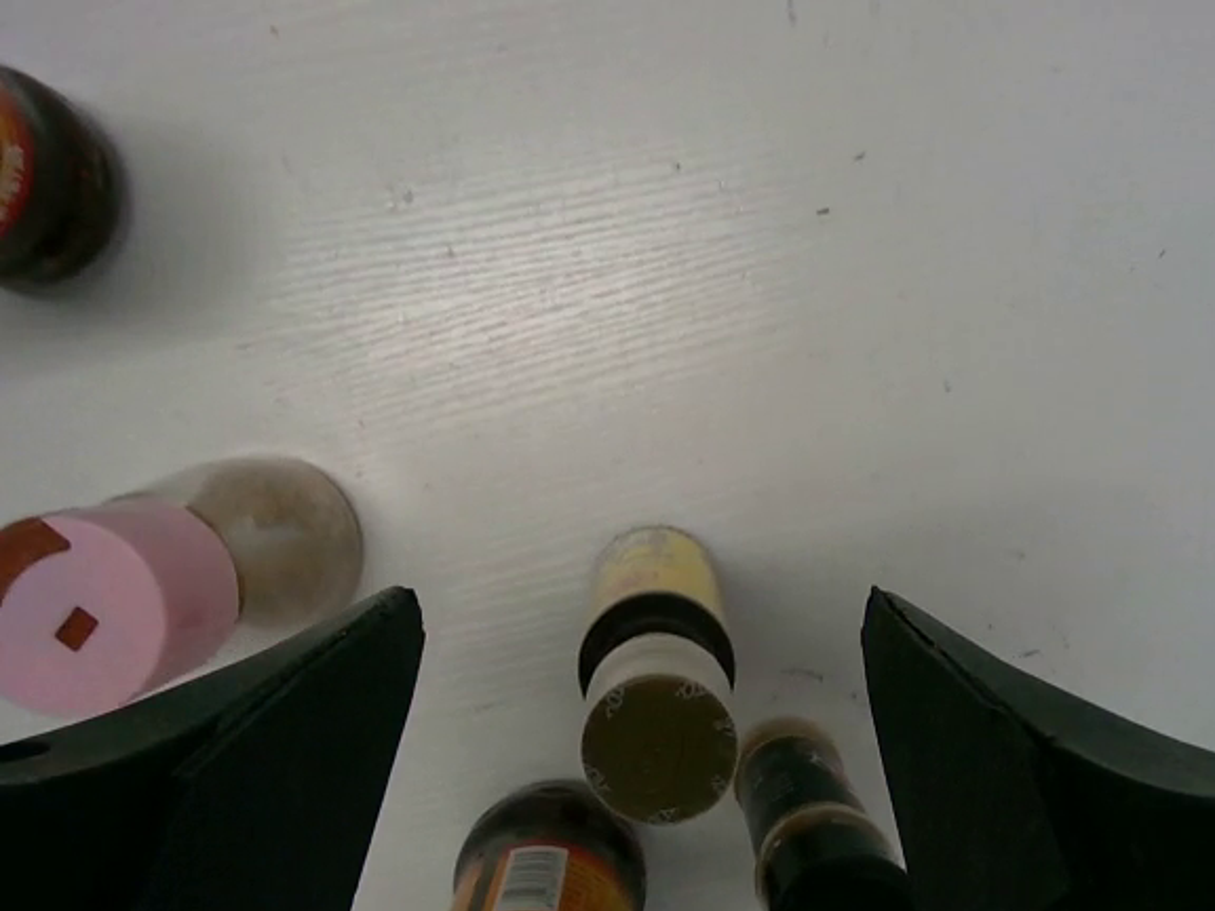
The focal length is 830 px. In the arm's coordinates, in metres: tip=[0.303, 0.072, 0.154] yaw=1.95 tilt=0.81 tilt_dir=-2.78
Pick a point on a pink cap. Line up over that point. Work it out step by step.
Pink cap: pixel (119, 591)
Going straight down, the gripper lands at: (647, 569)
Error right in the image ≈ -0.116 m
Error up in the image ≈ -0.002 m
Image right, in the arm's axes = (cos(yaw), sin(yaw)) = (cos(1.95), sin(1.95)) = (-0.370, 0.929)
Image up, in the arm's axes = (-sin(yaw), cos(yaw)) = (-0.929, -0.370)
Move = error right * image right + error up * image up = -0.116 * (-0.370, 0.929) + (-0.002) * (-0.929, -0.370) = (0.045, -0.107) m
Goal = tip + move = (0.303, 0.072) + (0.045, -0.107) = (0.348, -0.035) m
Length of the move = sqrt(0.045^2 + (-0.107)^2) = 0.116 m
Lined up already (within 0.02 m)? 0.116 >= 0.02, so no
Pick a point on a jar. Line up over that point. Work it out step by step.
Jar: pixel (58, 167)
Going straight down, the gripper lands at: (647, 569)
Error right in the image ≈ -0.175 m
Error up in the image ≈ 0.112 m
Image right, in the arm's axes = (cos(yaw), sin(yaw)) = (cos(1.95), sin(1.95)) = (-0.370, 0.929)
Image up, in the arm's axes = (-sin(yaw), cos(yaw)) = (-0.929, -0.370)
Move = error right * image right + error up * image up = -0.175 * (-0.370, 0.929) + 0.112 * (-0.929, -0.370) = (-0.039, -0.204) m
Goal = tip + move = (0.303, 0.072) + (-0.039, -0.204) = (0.264, -0.132) m
Length of the move = sqrt((-0.039)^2 + (-0.204)^2) = 0.208 m
Lined up already (within 0.02 m)? 0.208 >= 0.02, so no
